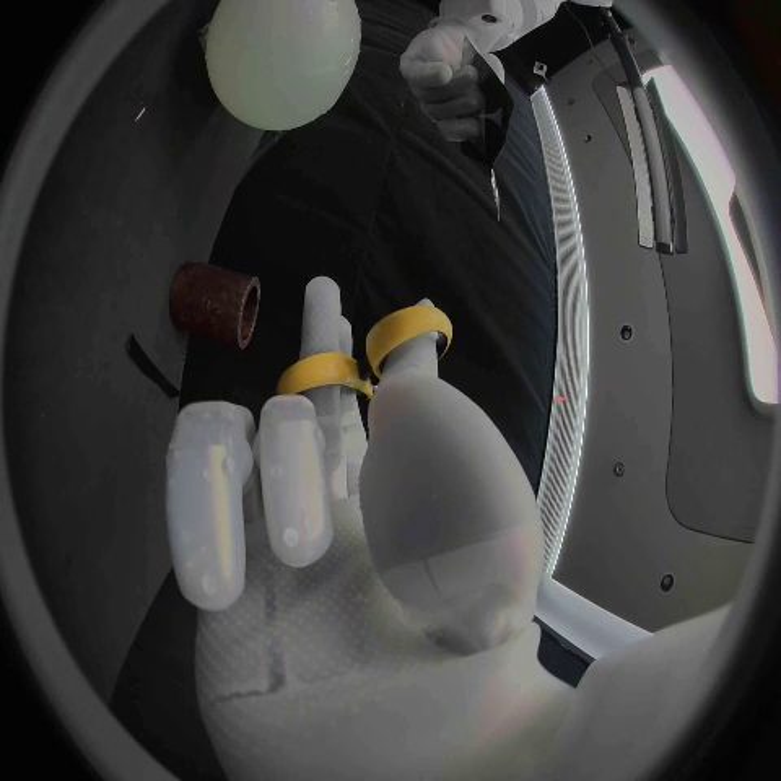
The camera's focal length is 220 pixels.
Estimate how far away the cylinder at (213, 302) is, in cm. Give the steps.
Actual size ≈ 7.7 cm
Edge pixels: (204, 338), (222, 269)
Apparent size = √((222 - 204)² + (338 - 269)²) = 71 px
Distance = focal length · actual size / apparent size = 220 · 7.7 / 71 = 23.9 cm
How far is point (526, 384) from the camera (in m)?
1.100
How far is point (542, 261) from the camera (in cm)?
113.9
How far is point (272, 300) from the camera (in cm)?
56.8
